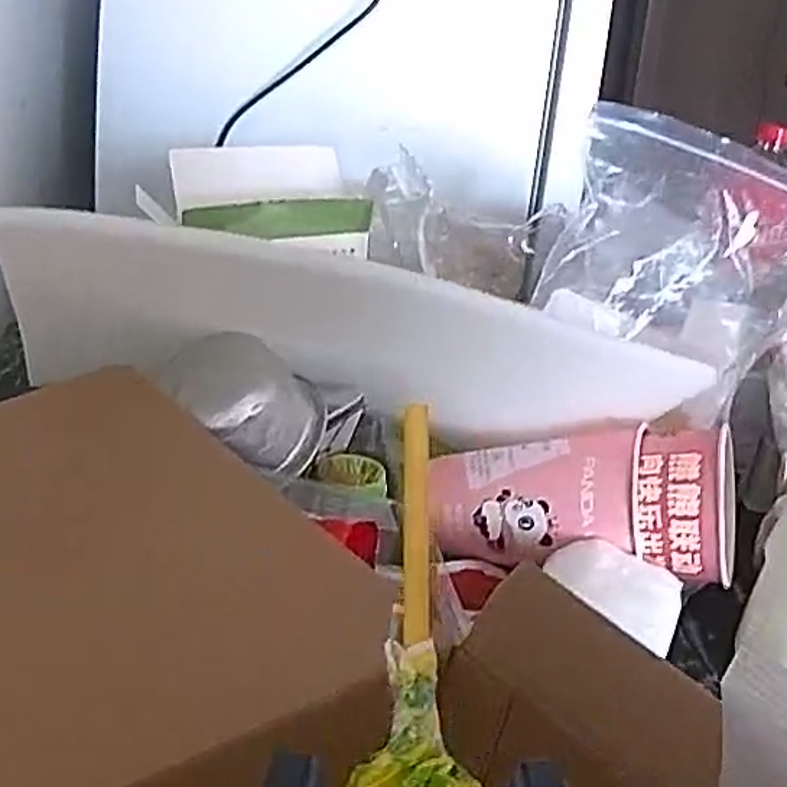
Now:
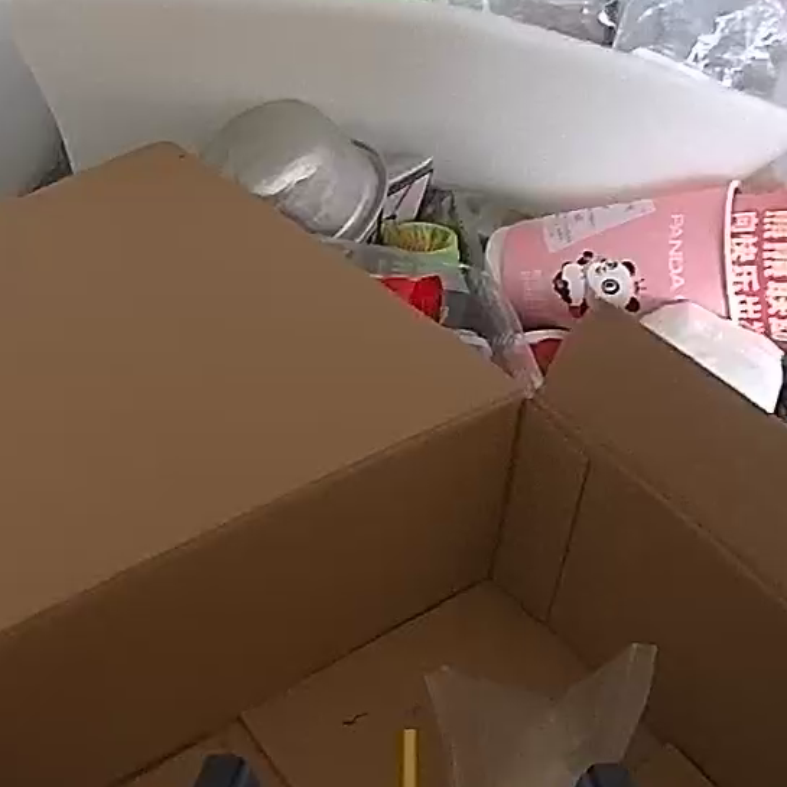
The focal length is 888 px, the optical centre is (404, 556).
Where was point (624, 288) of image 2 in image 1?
[538, 525]
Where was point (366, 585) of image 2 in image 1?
out of view
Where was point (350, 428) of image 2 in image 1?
[299, 669]
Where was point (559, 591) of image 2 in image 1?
out of view
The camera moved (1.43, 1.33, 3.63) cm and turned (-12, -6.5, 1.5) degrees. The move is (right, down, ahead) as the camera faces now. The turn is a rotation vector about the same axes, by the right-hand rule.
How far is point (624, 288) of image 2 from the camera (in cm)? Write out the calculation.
Same point in image 1: (538, 525)
Lens distortion: too large to triangulate
Depth by eye ≈ 40.2 cm
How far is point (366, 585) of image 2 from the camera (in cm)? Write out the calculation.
Same point in image 1: out of view, so can't triangulate
Depth by eye ≈ 27.7 cm
